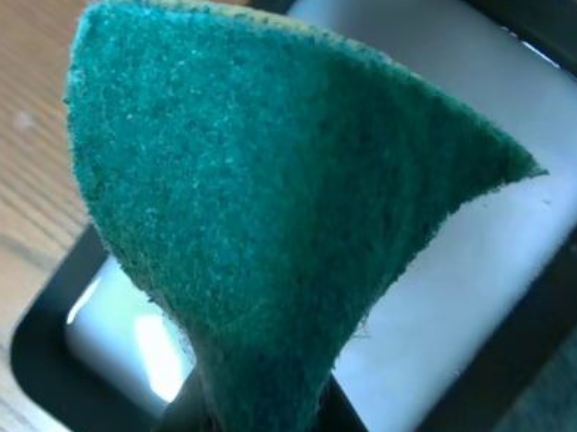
(1) Which one's nearer, the green sponge at pixel (287,210) or the surface at (546,183)?
Solution: The green sponge at pixel (287,210)
(2) Is the surface at (143,207) nearer to the camera than the surface at (42,227), or the other way round?
Solution: The surface at (143,207)
(3) What's the z-distance of the surface at (43,72) from the camera? Measure in centimetres.
Solution: 23 cm
